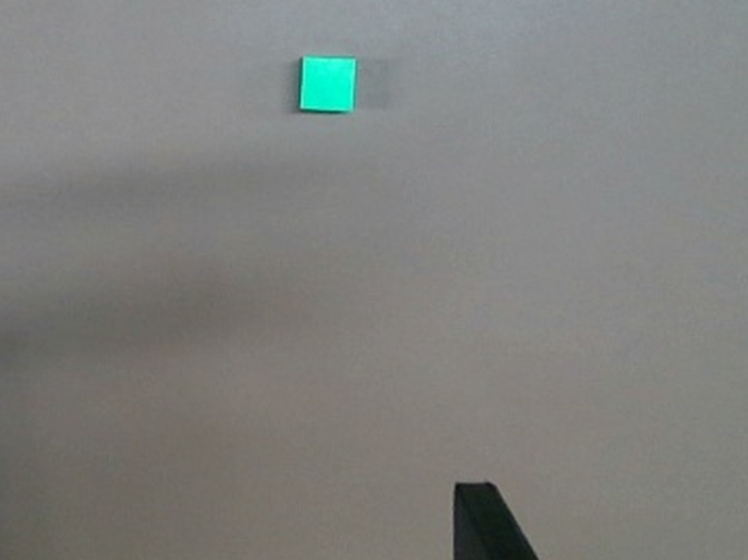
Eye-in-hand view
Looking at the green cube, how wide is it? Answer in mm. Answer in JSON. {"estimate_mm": 36}
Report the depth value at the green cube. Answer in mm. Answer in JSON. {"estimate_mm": 540}
